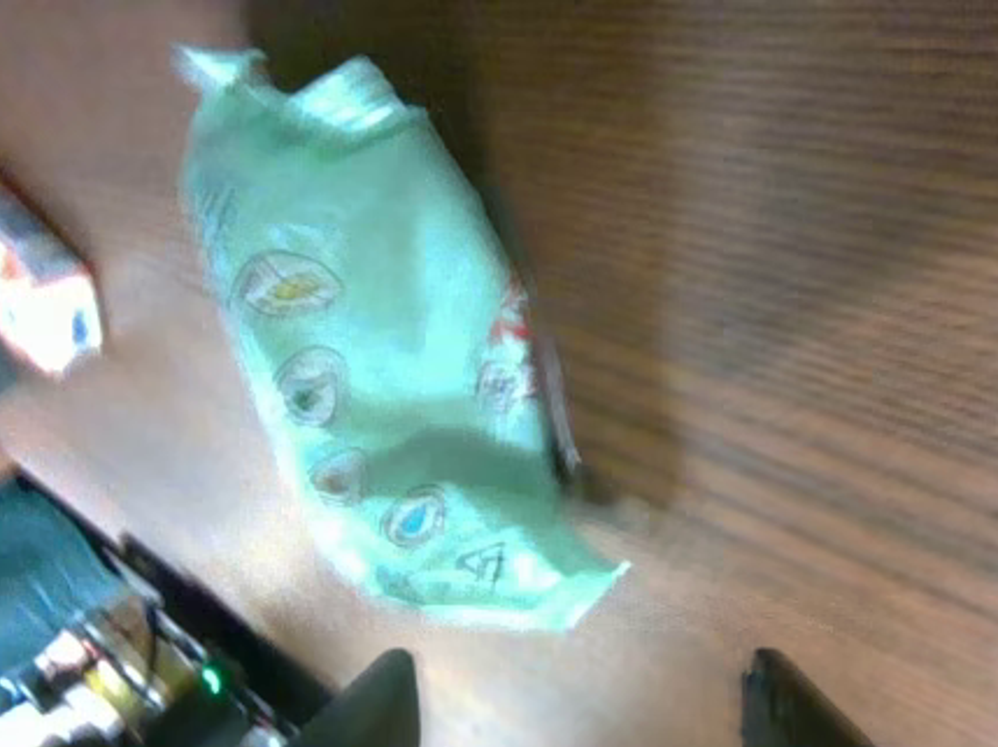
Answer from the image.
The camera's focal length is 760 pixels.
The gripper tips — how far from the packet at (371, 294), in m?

0.066 m from the fingertips.

